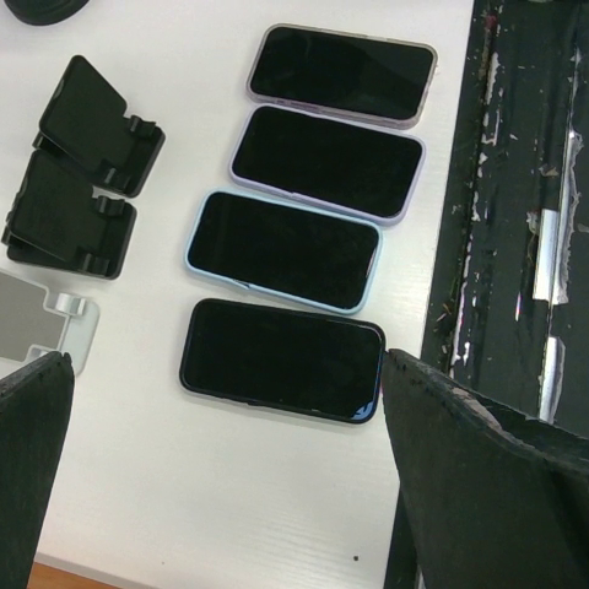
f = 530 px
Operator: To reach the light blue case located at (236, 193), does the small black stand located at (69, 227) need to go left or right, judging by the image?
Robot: Right.
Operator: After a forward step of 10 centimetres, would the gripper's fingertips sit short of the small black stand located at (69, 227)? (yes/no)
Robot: Yes.
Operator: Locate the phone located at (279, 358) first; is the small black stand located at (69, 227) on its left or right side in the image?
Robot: Left.
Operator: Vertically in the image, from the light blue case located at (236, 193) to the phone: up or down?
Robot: Down.
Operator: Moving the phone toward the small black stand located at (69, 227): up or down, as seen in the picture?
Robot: Up.
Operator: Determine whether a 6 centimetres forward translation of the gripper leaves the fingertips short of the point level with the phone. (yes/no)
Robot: Yes.
